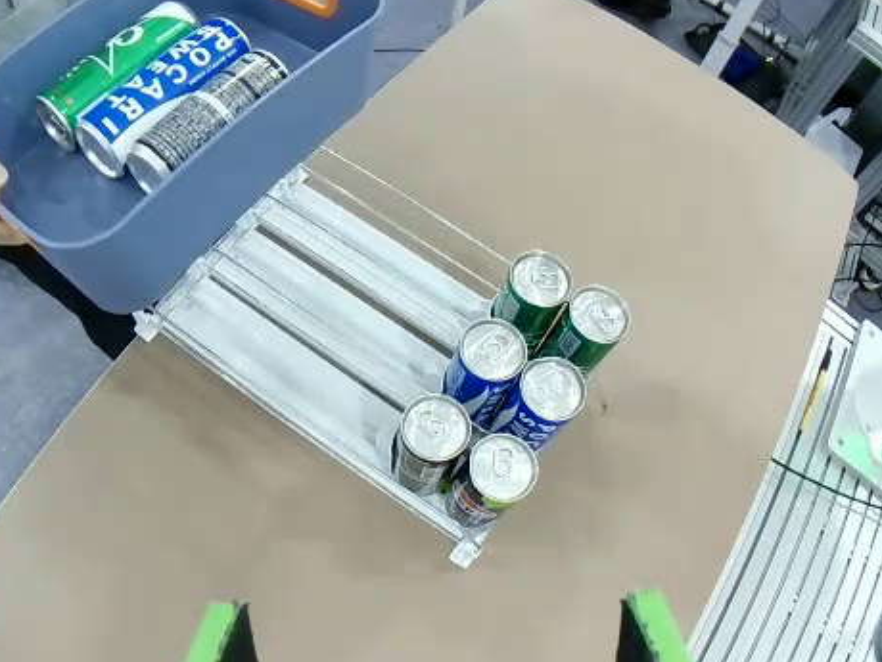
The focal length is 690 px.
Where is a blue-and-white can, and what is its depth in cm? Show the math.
Pixel: (487, 359)
Endpoints: (456, 350), (511, 385)
Span in the image = sqrt((511 - 456)^2 + (385 - 350)^2) = 65 px
Real span: about 4.8 cm
Distance = focal length * real span / span in the image = 690 * 4.8 / 65 = 51.0 cm
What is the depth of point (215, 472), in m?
0.588
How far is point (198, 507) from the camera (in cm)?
57.5
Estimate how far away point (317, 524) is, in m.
0.586
